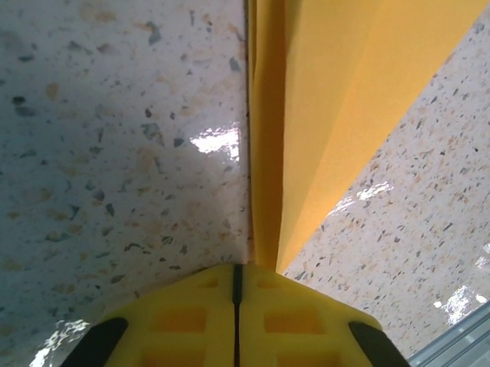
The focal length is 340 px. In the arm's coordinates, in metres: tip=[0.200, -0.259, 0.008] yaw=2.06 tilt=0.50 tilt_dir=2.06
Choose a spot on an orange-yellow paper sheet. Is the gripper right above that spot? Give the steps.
Orange-yellow paper sheet: at (353, 29)
Going straight down, the gripper lands at: (234, 278)
Offset right in the picture ≈ 0.028 m
Offset up in the picture ≈ 0.064 m
Picture right, in the arm's axes = (cos(yaw), sin(yaw)) = (cos(2.06), sin(2.06)) = (-0.470, 0.883)
Picture up, in the arm's axes = (-sin(yaw), cos(yaw)) = (-0.883, -0.470)
Move = offset right × picture right + offset up × picture up = 0.028 × (-0.470, 0.883) + 0.064 × (-0.883, -0.470) = (-0.070, -0.005) m
Goal = tip + move = (0.200, -0.259) + (-0.070, -0.005) = (0.130, -0.264) m
Length of the move = √((-0.070)² + (-0.005)²) = 0.070 m
Lined up (within 0.02 m)? 0.070 ≥ 0.02, so no
